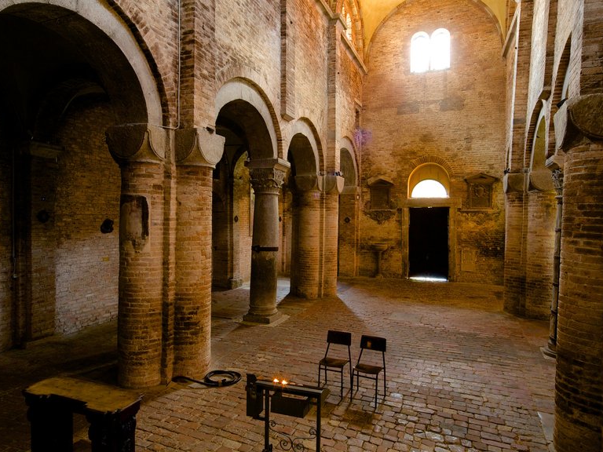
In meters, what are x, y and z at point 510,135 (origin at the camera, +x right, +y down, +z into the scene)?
(5.46, -2.37, 10.86)

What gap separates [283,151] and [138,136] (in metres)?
4.23

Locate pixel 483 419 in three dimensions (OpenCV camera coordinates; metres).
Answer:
(2.19, 2.33, 5.01)

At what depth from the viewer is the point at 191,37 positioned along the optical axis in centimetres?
581

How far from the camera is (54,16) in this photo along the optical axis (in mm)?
4585

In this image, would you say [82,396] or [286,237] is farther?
[286,237]

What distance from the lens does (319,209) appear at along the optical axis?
38.5 ft

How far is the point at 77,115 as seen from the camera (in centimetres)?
810

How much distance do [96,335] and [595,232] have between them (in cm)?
822

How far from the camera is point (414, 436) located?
15.1 feet

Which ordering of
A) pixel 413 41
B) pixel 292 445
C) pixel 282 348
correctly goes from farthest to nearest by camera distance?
pixel 413 41 → pixel 282 348 → pixel 292 445

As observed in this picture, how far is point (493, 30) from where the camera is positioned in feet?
48.0

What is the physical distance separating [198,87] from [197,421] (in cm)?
440

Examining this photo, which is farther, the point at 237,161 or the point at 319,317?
the point at 237,161

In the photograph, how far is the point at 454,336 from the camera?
8.48 meters

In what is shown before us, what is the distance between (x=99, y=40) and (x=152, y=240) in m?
2.54

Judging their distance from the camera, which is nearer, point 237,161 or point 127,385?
point 127,385

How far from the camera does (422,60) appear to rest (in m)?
15.8

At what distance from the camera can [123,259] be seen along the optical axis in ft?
18.2

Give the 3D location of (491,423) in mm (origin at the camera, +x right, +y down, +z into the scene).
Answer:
(2254, 2339, 4922)

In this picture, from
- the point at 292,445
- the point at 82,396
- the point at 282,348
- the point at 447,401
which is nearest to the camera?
the point at 82,396

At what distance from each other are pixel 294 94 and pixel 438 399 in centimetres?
693

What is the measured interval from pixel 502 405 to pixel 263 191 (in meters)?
5.99
